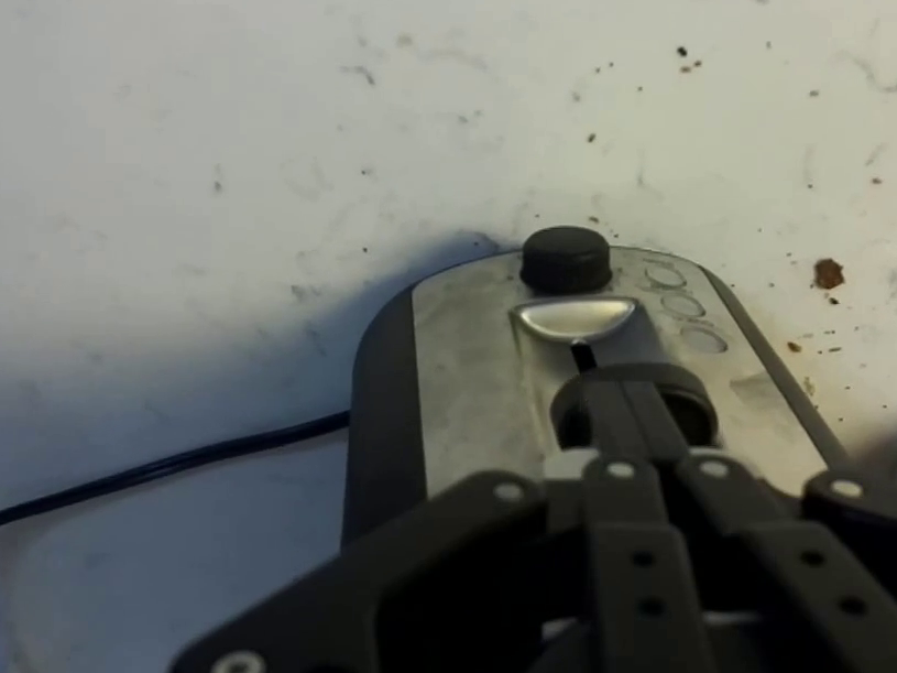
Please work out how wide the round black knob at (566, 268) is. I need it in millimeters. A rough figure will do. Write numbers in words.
twenty-nine millimetres
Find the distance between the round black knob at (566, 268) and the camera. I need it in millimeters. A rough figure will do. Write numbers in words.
two hundred sixty-six millimetres
